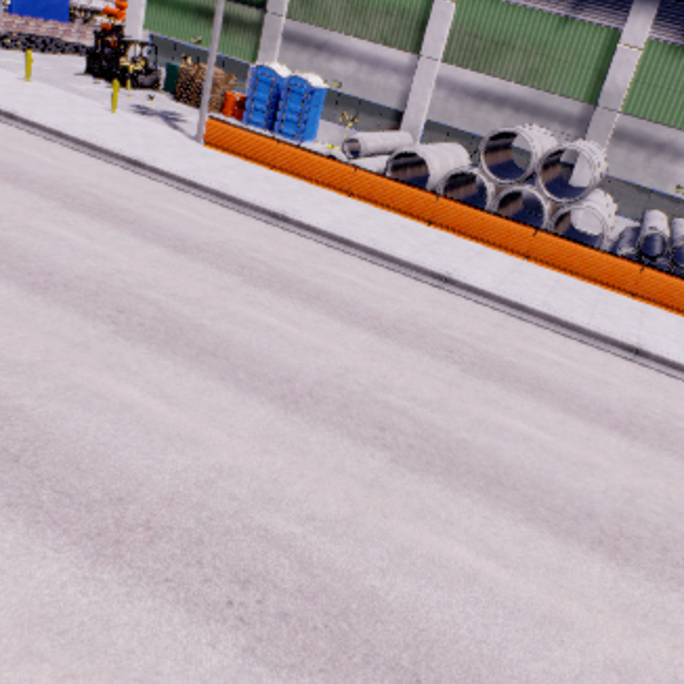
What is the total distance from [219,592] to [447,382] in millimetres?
6386

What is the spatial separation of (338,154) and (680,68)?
13906 mm

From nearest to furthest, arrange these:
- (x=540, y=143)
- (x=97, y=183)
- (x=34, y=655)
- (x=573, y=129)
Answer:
(x=34, y=655) < (x=97, y=183) < (x=540, y=143) < (x=573, y=129)

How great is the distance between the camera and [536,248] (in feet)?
66.3

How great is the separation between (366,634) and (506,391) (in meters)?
6.60

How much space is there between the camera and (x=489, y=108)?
28.3 meters

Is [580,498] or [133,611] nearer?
[133,611]

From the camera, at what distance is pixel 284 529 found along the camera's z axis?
313 inches

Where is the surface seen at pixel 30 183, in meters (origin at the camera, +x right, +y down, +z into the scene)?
(-7.52, -3.93, 16.84)

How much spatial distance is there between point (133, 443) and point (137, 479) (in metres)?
0.69

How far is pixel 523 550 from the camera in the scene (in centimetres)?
851

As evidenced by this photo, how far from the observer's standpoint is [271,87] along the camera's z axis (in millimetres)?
30320

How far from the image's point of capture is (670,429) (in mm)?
12632

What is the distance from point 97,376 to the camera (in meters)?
9.93

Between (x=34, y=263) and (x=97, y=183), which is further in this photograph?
(x=97, y=183)

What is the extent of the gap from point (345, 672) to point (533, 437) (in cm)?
586

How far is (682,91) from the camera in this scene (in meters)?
24.9

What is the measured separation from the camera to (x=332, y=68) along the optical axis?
30779mm

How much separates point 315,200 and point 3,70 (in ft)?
53.5

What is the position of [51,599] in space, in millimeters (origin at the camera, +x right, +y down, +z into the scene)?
(-2595, 2299, 6535)

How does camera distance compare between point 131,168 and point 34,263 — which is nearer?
point 34,263

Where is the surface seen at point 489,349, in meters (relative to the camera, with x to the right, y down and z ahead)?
(3.20, 0.12, 14.13)

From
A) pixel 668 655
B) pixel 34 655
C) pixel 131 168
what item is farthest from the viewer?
pixel 131 168
